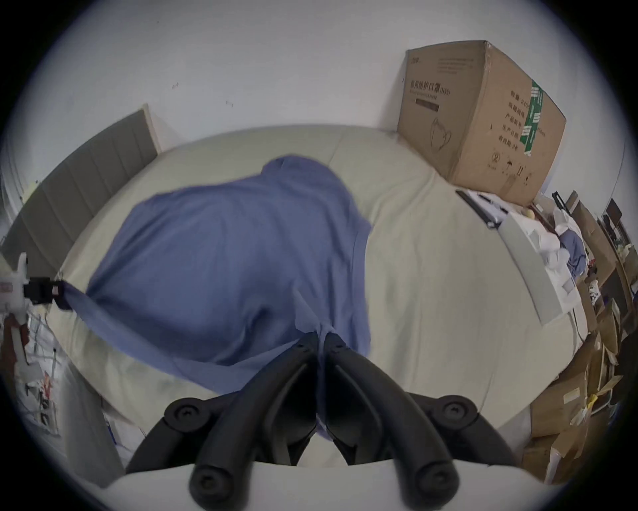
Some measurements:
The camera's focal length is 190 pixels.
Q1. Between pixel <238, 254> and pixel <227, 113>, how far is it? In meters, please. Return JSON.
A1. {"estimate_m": 1.000}

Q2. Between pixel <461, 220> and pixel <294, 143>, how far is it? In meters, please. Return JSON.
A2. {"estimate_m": 0.595}

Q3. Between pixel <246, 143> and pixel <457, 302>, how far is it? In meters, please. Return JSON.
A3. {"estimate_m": 0.848}

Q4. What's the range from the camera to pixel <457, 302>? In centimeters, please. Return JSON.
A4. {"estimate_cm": 23.5}

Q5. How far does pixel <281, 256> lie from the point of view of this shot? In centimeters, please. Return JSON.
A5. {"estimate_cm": 27.9}

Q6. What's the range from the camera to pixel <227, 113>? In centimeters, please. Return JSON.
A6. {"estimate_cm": 77.5}

